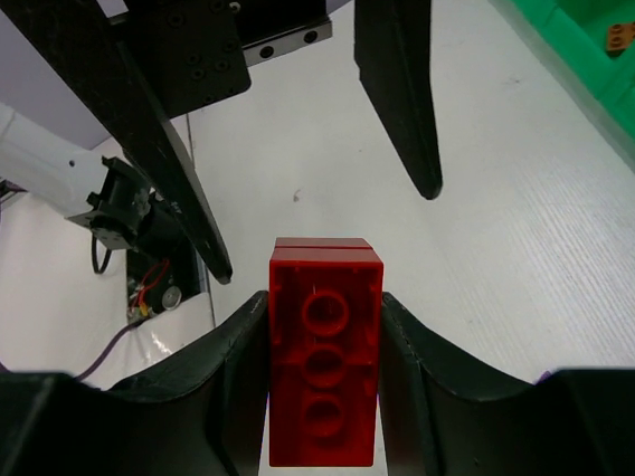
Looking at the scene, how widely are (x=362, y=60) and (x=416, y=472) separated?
152 mm

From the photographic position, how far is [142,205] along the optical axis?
1.650 ft

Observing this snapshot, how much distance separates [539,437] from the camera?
1.51 inches

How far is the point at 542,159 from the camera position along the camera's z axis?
1.352 feet

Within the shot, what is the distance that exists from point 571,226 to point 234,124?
18.19 inches

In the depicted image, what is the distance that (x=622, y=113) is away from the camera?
0.362 metres

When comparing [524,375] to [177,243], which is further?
[177,243]

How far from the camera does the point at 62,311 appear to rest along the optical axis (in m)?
0.645

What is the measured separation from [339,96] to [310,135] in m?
0.065

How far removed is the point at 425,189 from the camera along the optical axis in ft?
0.543

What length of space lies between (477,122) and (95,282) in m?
0.554

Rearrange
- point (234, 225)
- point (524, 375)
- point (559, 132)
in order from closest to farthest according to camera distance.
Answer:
point (524, 375) < point (559, 132) < point (234, 225)

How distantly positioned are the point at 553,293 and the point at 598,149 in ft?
0.469

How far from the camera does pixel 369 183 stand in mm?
491

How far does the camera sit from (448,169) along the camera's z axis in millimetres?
453

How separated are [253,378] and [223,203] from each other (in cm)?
49.6

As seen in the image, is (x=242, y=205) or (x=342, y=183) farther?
(x=242, y=205)

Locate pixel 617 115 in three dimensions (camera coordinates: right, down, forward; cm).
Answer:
(25.5, -10.4, 36.7)

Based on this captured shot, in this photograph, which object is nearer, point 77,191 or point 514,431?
point 514,431

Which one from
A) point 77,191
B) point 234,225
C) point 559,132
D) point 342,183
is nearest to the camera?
point 559,132

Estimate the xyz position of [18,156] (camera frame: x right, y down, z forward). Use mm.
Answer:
(-272, -74, 400)

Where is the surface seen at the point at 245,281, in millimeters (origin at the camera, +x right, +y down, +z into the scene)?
(-84, 50, 515)

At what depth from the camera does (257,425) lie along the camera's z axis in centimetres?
11.6
